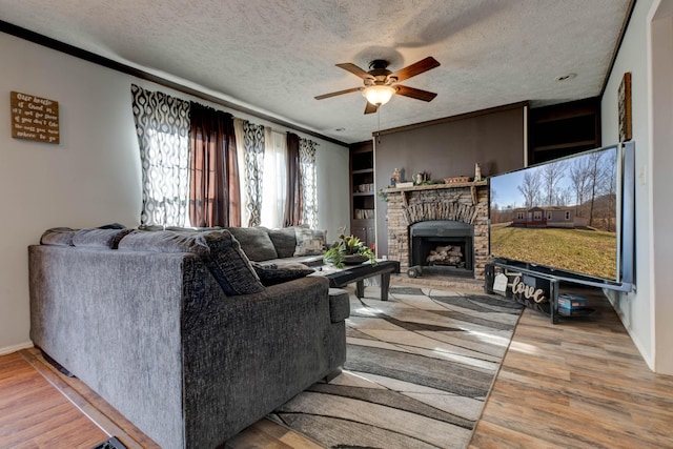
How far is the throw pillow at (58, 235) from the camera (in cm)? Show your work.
Edges: (41, 235), (73, 237)
True size: about 23.5 cm
Size in the image = sqrt((73 - 41)^2 + (237 - 235)^2) = 32 px
Focal length: about 320 px
Depth = focal length * true size / size in the image = 320 * 23.5 / 32 = 235.0 cm
